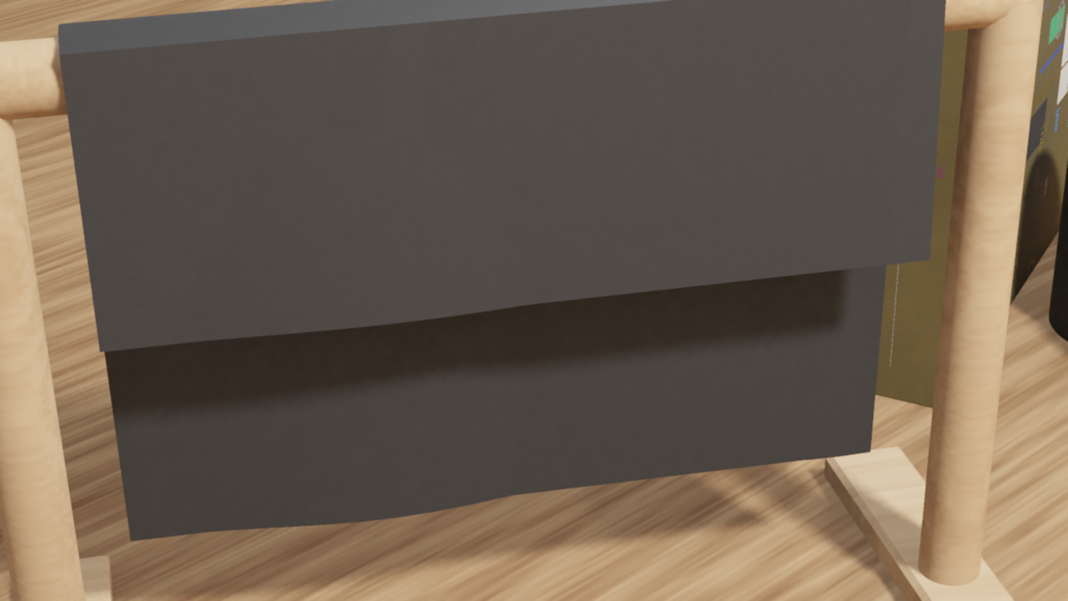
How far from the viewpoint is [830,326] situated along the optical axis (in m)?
0.620

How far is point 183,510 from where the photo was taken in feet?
1.988

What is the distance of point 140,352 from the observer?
574mm

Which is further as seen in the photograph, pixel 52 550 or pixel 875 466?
pixel 875 466

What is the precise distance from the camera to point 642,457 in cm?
63.1

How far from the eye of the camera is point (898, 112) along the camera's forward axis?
21.91 inches

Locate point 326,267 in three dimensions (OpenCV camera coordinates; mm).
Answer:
(-58, -9, 537)

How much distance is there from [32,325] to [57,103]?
0.067 metres

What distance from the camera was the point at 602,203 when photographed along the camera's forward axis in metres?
0.548

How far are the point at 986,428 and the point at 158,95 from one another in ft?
0.947

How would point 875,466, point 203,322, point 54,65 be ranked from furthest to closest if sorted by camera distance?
point 875,466 → point 203,322 → point 54,65

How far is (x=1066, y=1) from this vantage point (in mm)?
826

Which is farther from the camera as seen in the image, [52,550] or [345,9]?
[52,550]

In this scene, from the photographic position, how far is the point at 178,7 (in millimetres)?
1235

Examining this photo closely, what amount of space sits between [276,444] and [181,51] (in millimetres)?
146

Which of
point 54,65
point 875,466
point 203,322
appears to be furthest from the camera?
point 875,466

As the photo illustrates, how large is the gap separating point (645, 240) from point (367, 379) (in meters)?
0.100

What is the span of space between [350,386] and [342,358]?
0.010 metres

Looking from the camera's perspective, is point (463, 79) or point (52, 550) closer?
point (463, 79)

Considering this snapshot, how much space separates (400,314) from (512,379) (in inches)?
2.76

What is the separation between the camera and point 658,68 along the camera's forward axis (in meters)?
0.535

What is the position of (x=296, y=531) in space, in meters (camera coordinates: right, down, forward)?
(-0.087, 0.085, 0.705)

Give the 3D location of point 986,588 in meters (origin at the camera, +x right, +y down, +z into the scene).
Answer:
(0.153, 0.097, 0.648)
